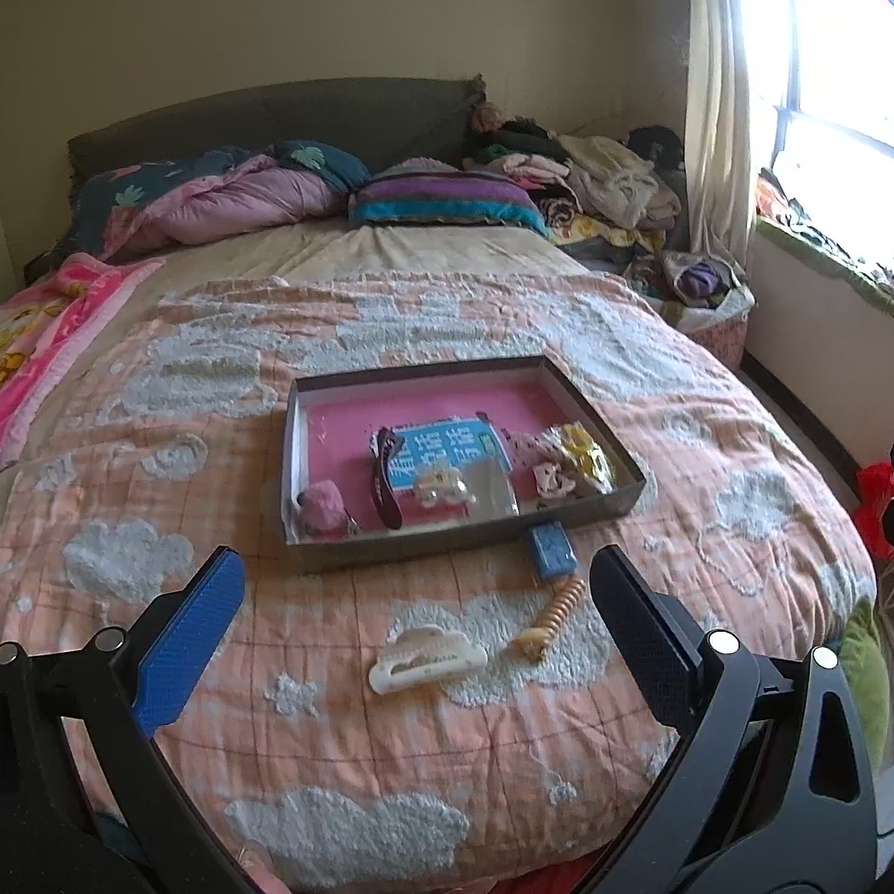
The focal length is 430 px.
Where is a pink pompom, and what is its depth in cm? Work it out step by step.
Location: (320, 502)
Edge pixels: (300, 513), (343, 501)
Span in the image = √((343 - 300)² + (513 - 501)²) = 45 px
Actual span ≈ 3.6 cm
Distance = focal length · actual span / span in the image = 430 · 3.6 / 45 = 34.4 cm
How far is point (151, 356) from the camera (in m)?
0.571
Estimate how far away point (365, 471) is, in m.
0.397
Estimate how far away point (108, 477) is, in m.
0.371
